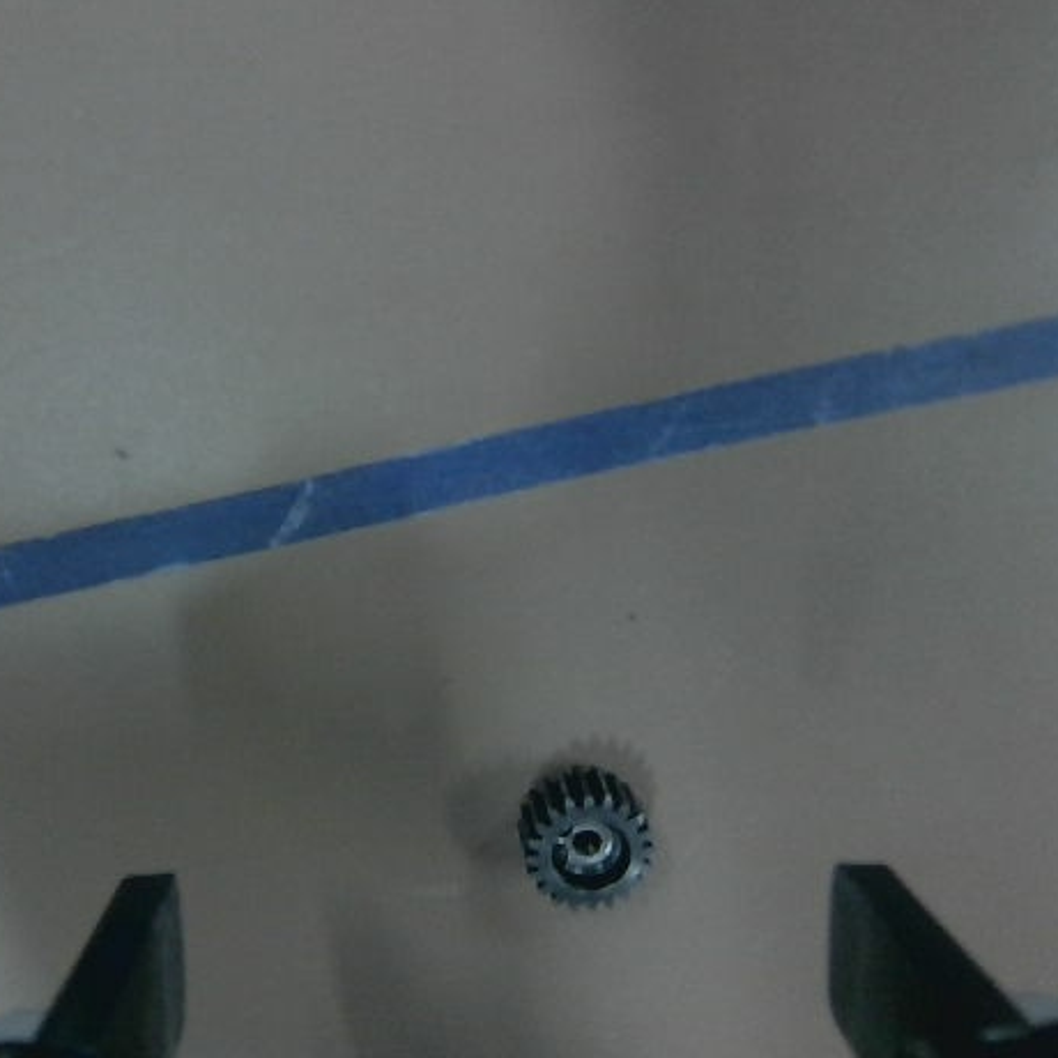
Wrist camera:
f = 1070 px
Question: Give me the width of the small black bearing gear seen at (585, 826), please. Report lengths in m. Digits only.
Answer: 0.021

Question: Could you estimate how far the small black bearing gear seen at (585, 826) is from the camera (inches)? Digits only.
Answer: 7.2

